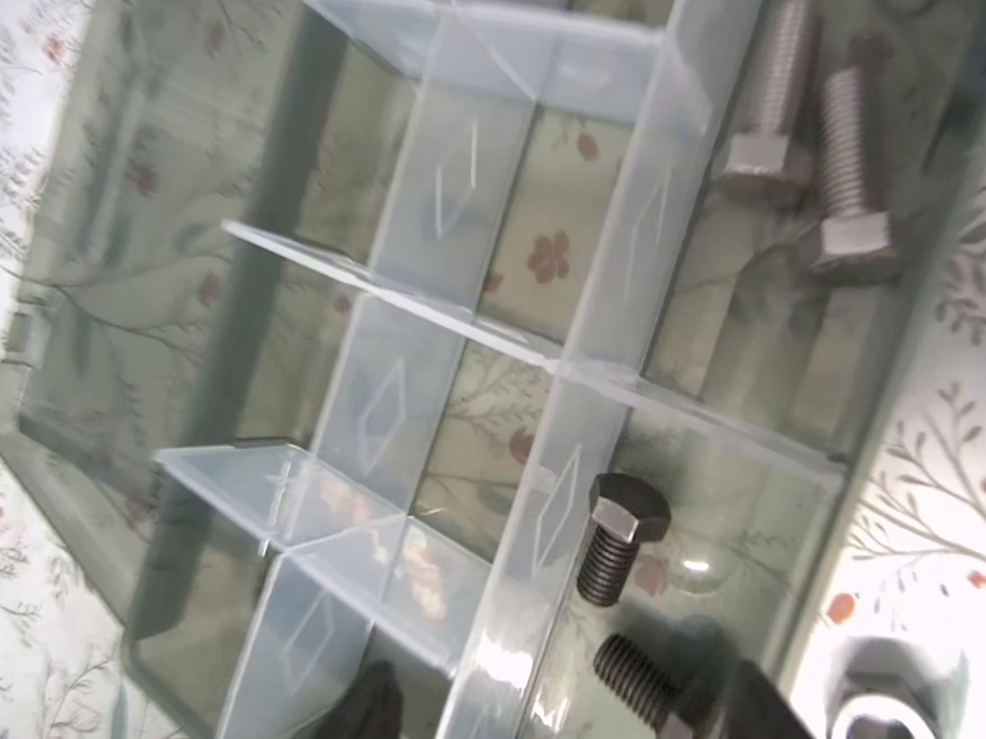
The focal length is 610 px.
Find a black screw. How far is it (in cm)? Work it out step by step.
Pixel: (626, 506)
Opposite edges: (614, 604), (634, 477)
Size in the image = √((634 − 614)² + (604 − 477)²) = 129 px
Physical size ≈ 3.6 cm
Depth = focal length × physical size ÷ size in the image = 610 × 3.6 ÷ 129 = 17.0 cm
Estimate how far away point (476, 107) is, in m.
0.181
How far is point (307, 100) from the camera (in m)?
0.209
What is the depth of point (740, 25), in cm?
17.1
